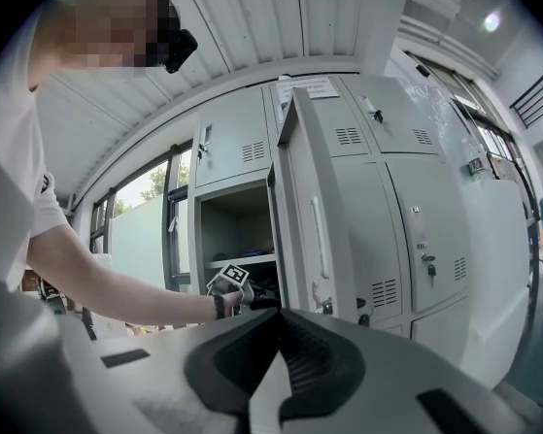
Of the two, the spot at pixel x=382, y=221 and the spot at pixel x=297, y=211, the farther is the spot at pixel x=382, y=221.
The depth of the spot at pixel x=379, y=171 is 13.3 inches.
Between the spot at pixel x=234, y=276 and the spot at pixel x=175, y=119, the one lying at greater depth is the spot at pixel x=175, y=119.
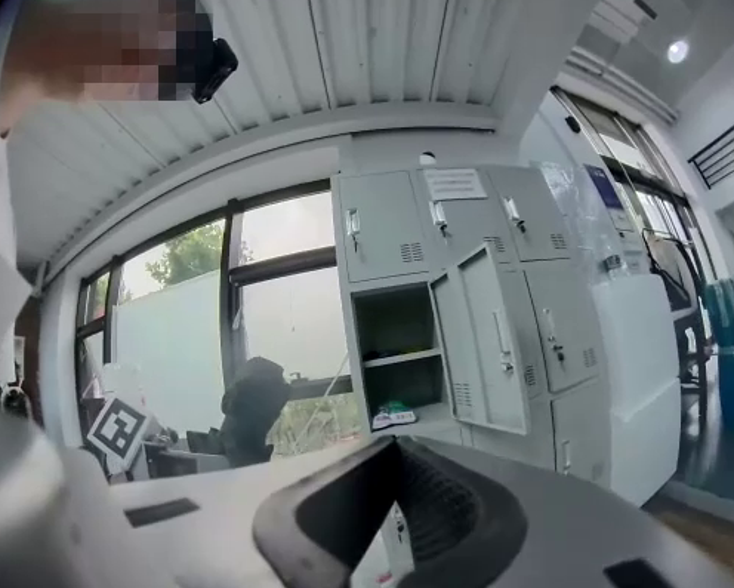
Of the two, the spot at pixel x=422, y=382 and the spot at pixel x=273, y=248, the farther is the spot at pixel x=273, y=248.
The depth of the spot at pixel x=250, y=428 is 9.3 inches.
